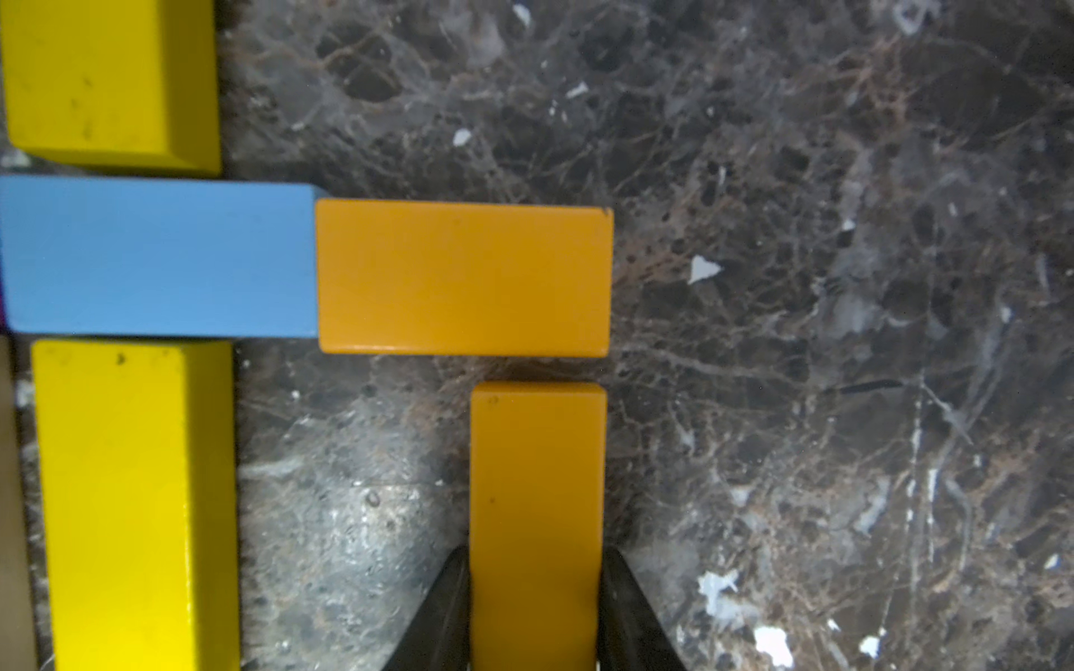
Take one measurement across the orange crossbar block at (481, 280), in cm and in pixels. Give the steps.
True size: about 6.0 cm
Opposite edges: (317, 275), (611, 284)
Apparent size = sqrt((611 - 317)^2 + (284 - 275)^2) = 294 px
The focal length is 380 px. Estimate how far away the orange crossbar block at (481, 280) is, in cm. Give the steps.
Depth = focal length * true size / apparent size = 380 * 6.0 / 294 = 7.8 cm
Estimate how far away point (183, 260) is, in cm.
7.4
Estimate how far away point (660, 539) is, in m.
0.101
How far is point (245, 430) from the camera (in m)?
0.093
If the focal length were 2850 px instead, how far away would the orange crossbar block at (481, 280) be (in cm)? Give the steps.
Depth = focal length * true size / apparent size = 2850 * 6.0 / 294 = 58.2 cm
